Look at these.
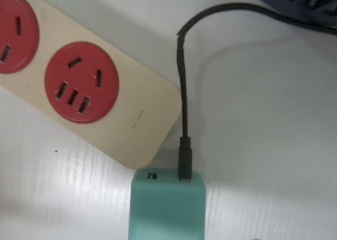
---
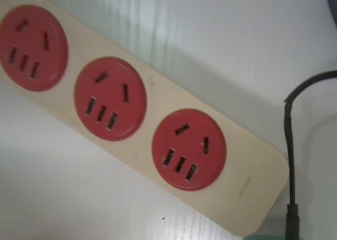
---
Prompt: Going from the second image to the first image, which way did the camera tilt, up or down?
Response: down

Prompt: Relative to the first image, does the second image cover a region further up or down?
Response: up

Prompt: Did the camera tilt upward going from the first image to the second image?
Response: yes

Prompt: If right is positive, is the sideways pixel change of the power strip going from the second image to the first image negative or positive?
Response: negative

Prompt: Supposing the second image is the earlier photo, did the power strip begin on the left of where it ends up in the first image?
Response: no

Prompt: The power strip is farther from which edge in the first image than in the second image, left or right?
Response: right

